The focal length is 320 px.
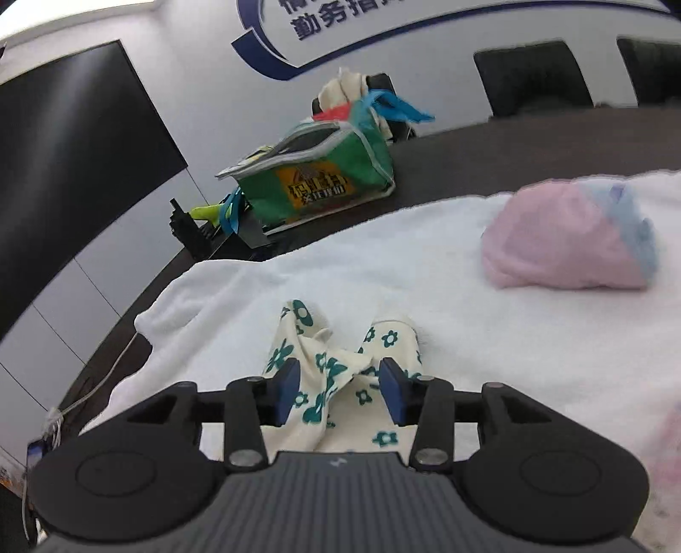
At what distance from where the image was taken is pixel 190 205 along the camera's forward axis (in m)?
2.278

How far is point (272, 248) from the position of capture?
1.786 feet

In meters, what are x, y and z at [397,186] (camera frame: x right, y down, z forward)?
(0.100, -0.178, 0.528)

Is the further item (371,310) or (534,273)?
(371,310)

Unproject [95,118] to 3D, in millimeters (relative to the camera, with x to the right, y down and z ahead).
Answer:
(-1730, -1209, 1496)

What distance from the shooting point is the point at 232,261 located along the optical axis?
1.582 feet

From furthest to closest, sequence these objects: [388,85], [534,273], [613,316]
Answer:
[388,85] → [534,273] → [613,316]

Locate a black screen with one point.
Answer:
(72, 141)

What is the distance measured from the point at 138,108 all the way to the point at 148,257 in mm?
1208

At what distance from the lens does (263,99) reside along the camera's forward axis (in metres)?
2.315

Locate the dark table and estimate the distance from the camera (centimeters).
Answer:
[489,153], 49.2 centimeters

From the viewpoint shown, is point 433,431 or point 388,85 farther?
point 388,85

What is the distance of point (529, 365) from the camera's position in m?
0.187

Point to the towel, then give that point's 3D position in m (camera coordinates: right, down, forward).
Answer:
(425,272), at (0.086, -0.017, 0.311)

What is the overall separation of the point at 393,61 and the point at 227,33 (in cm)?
143.2

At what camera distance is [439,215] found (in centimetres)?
37.6

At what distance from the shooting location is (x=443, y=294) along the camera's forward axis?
27.7cm

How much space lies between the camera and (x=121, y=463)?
45mm

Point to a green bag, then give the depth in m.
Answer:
(319,179), 0.514 m

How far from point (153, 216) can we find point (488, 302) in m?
2.347

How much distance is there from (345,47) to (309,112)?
0.637m
